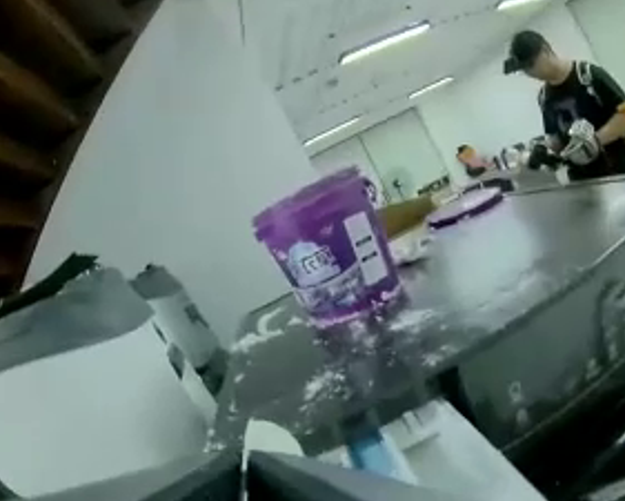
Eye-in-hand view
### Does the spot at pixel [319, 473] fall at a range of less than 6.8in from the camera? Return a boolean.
true

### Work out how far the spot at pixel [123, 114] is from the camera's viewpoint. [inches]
57.0in

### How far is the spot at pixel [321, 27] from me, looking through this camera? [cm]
298.4cm

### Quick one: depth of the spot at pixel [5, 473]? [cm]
26.1cm

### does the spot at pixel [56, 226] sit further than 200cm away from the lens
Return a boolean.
false

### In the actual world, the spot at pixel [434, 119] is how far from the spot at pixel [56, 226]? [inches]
196.2in

